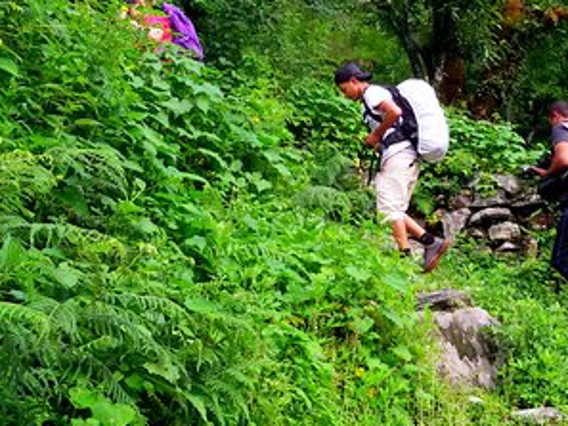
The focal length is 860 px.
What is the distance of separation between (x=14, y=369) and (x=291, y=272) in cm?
207

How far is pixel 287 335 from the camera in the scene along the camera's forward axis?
4.40 m

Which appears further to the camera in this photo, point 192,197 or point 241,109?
point 241,109

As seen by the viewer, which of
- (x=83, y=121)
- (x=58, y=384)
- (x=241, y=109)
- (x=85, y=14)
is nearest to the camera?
(x=58, y=384)

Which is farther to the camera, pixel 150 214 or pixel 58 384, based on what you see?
pixel 150 214

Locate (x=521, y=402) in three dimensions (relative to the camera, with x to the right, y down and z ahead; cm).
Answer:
(151, 121, 538)

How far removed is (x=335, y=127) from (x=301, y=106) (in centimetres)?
43

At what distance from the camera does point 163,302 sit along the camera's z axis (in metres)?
3.50

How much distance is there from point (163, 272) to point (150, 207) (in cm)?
75

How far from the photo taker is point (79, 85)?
5002 millimetres

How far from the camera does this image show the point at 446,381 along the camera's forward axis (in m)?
5.25

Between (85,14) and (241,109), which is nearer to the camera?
(85,14)

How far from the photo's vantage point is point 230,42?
861cm

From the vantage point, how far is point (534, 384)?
5.46 m

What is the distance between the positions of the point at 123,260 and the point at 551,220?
7.46m

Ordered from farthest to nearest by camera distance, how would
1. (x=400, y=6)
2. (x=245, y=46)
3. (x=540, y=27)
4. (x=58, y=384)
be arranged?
(x=540, y=27) > (x=400, y=6) > (x=245, y=46) > (x=58, y=384)

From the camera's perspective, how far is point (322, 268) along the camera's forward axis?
5056 mm

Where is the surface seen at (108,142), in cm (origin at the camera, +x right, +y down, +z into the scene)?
(-97, -40, 494)

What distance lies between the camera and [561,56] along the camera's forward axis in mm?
15830

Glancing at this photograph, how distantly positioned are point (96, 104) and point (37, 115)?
0.34 m

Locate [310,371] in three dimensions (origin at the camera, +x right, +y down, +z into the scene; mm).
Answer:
(140, 807, 4397)

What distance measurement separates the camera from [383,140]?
280 inches

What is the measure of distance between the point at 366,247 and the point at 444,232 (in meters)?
4.38
